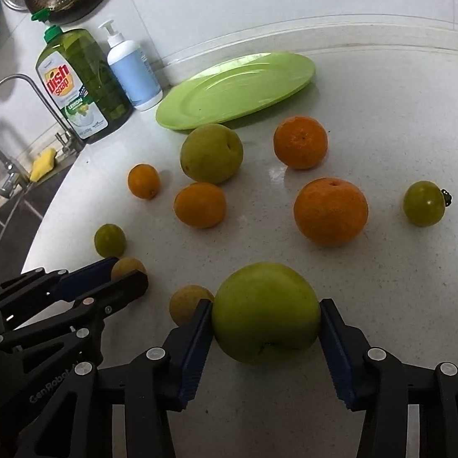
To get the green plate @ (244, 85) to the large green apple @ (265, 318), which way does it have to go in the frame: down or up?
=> down
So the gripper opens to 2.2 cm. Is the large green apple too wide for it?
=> yes
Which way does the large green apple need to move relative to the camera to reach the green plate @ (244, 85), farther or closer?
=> farther
